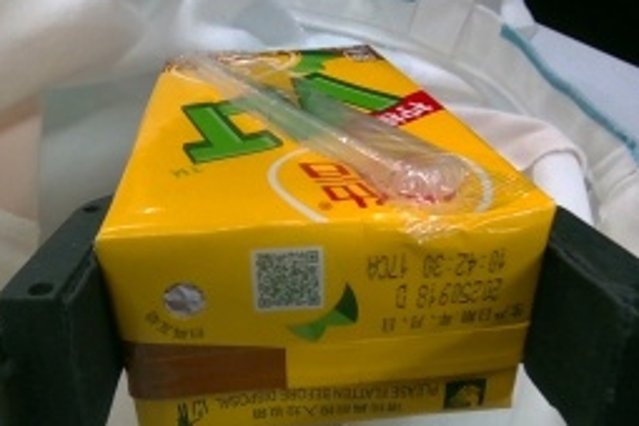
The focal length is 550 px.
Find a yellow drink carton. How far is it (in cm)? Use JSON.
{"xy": [309, 314], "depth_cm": 7.8}
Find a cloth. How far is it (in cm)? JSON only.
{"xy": [31, 18], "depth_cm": 15.8}
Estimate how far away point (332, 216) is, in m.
0.074
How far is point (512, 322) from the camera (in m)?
0.081
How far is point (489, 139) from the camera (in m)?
0.230
